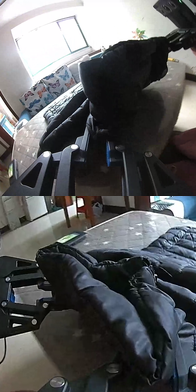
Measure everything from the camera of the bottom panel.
| the point at (73, 222) observed depth | 317.3 centimetres |
| camera depth of the point at (91, 361) | 27.9 centimetres |
| measured depth of the point at (165, 206) | 125.8 centimetres |
| the point at (117, 198) depth value | 271.1 centimetres |
| camera proximity the point at (2, 267) vs the point at (93, 301) | the point at (93, 301) |
| range the point at (117, 198) to the point at (122, 337) | 307.0 centimetres |
